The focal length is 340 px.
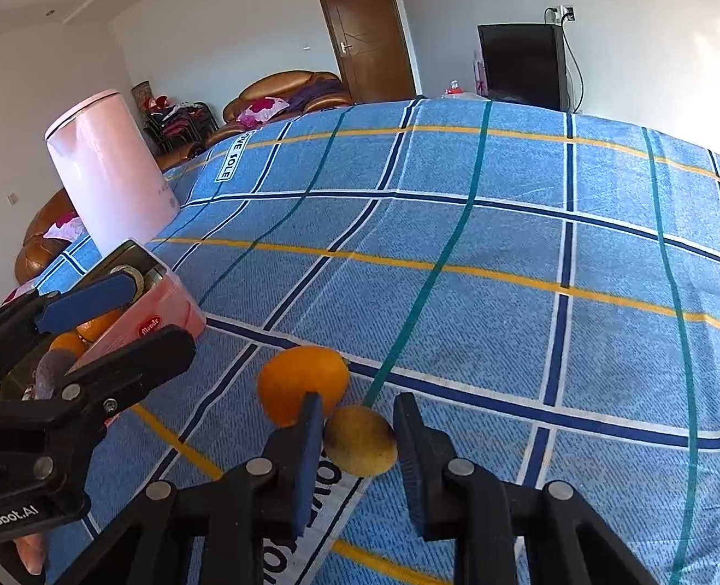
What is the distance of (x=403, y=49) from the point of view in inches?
132.90

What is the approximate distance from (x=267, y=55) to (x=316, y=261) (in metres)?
4.217

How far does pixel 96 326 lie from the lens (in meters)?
0.213

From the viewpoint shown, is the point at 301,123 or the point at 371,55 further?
the point at 371,55

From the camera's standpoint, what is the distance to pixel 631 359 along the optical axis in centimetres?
12.2

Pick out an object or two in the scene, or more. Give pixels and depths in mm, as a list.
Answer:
- small brownish-yellow fruit (361,447): 106 mm
- blue plaid-clothed tabletop (516,278): 179 mm

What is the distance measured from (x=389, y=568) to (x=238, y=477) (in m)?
0.070

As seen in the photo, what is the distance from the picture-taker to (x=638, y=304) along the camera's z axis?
0.464 ft

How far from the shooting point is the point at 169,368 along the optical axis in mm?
99

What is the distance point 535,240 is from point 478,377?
0.372ft

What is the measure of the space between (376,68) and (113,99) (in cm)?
415.5

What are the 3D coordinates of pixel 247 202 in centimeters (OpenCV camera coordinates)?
(-12.1, -9.9, 34.3)

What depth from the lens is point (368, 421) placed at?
0.110 m

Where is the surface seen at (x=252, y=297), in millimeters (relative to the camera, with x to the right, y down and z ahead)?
(-73, 3, 219)

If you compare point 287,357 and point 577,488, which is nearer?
point 577,488

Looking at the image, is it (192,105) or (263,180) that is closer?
(263,180)

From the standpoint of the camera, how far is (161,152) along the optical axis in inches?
129.49

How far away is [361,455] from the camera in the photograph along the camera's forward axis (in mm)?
106
